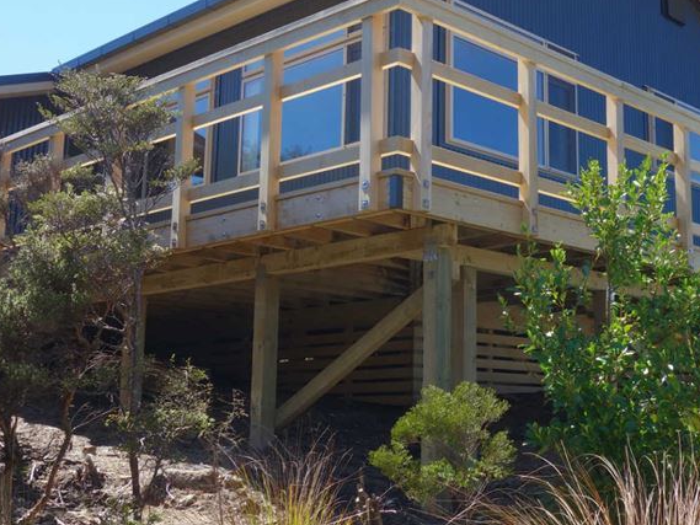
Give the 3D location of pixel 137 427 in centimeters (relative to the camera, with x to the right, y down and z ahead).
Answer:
(-119, 93, 598)

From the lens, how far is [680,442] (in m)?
5.34

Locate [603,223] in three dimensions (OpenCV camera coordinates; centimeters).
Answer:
(145, -23, 578)

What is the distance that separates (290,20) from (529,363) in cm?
484

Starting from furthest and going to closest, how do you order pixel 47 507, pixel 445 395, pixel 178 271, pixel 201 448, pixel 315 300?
pixel 315 300 > pixel 178 271 > pixel 201 448 > pixel 47 507 > pixel 445 395

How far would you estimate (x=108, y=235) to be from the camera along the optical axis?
20.7 feet

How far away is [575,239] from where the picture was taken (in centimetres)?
783

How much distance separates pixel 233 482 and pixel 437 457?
4.25 ft

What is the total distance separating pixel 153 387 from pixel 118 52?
329 inches

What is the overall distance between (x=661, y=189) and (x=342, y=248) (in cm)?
278

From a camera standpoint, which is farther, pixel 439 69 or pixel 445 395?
pixel 439 69

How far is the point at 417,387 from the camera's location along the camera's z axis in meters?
9.89

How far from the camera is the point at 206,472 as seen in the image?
22.8 feet

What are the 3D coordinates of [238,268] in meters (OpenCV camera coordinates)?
(-0.94, 0.05, 8.84)

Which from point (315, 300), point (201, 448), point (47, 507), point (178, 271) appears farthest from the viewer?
point (315, 300)

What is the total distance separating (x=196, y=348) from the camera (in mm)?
13056

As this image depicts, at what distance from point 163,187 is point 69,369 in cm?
181

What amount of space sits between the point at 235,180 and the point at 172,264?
175 centimetres

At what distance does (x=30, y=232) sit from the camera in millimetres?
6169

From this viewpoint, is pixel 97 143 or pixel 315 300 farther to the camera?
pixel 315 300

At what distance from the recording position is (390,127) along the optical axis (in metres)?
10.1

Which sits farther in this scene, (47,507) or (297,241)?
(297,241)

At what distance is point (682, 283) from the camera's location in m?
5.77
